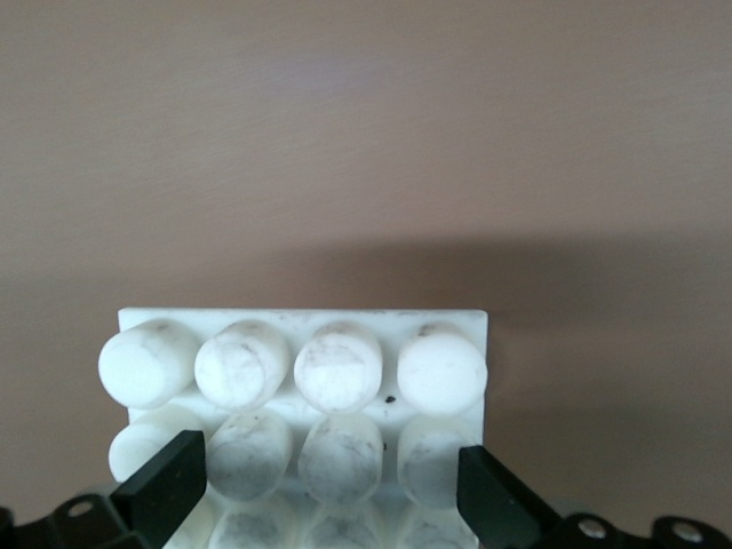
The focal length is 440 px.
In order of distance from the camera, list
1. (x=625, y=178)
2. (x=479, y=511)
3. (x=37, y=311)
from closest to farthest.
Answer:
(x=479, y=511), (x=625, y=178), (x=37, y=311)

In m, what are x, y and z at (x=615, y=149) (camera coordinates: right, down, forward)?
(0.080, -0.041, 0.142)

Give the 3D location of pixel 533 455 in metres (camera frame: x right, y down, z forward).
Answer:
(0.059, 0.065, 0.158)

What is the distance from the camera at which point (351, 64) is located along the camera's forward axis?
144 millimetres

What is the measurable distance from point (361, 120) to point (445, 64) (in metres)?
0.032

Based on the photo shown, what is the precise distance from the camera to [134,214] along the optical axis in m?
0.157

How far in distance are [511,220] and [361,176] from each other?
52 mm

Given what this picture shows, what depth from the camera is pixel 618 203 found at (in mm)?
144

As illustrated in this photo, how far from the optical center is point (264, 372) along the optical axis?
126 millimetres

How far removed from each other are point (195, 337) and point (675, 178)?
0.162 metres

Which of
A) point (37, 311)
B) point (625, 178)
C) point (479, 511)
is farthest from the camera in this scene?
point (37, 311)

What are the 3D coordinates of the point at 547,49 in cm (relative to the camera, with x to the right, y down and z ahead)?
(5.7, -7.2, 13.9)

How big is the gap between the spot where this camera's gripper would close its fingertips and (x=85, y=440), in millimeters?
100

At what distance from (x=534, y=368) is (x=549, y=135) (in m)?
0.079

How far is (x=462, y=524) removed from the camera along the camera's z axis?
13.4 centimetres

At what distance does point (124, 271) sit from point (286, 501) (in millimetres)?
99

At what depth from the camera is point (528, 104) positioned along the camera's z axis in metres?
0.142

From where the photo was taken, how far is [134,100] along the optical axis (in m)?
0.151

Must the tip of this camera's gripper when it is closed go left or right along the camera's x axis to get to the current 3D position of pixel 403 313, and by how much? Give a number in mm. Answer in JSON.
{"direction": "right", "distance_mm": 21}

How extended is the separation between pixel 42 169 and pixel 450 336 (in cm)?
15.4

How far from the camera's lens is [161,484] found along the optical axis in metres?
0.118

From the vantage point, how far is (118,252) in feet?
0.523

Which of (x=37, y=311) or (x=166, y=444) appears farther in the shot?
(x=37, y=311)

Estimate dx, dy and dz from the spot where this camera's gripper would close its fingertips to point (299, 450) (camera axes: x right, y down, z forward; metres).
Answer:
(-0.011, -0.004, -0.023)

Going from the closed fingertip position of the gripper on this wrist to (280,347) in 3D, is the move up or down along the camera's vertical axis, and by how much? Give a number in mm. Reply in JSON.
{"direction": "up", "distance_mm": 39}

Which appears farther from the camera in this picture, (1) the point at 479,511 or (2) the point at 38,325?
(2) the point at 38,325
